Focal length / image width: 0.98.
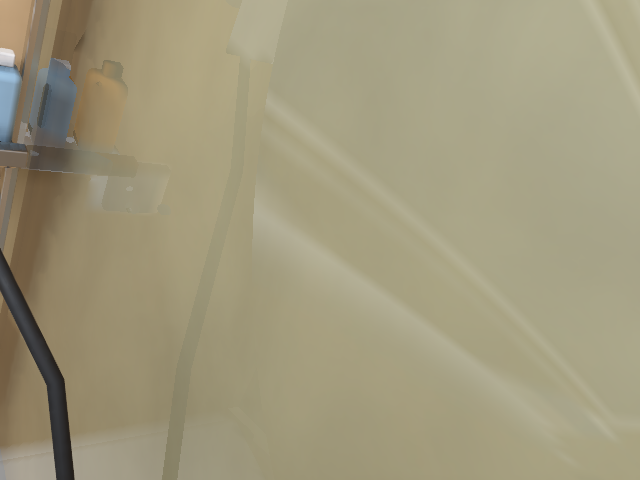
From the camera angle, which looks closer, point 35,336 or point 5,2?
point 35,336

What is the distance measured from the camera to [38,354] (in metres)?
0.78

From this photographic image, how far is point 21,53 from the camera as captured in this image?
136.6 cm

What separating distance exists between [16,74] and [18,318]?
2.267 ft

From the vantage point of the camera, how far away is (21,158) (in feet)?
4.24

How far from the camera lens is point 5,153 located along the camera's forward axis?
1.27 meters

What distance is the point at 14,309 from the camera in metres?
0.78

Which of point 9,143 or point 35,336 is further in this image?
point 9,143

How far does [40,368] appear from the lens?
2.566 feet

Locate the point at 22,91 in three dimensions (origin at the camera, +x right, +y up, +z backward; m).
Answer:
(-0.641, 0.320, -1.323)

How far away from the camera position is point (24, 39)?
53.20 inches

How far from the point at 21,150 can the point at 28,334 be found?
2.126ft

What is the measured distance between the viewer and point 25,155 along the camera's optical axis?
1.29 meters

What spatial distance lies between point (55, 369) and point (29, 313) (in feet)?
0.26

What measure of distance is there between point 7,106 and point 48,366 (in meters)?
0.72

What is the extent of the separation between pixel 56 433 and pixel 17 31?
37.25 inches

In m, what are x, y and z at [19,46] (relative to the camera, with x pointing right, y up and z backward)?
(-0.663, 0.427, -1.355)

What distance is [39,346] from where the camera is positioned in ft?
2.56

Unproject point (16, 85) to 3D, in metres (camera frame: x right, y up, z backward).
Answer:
(-0.621, 0.316, -1.257)
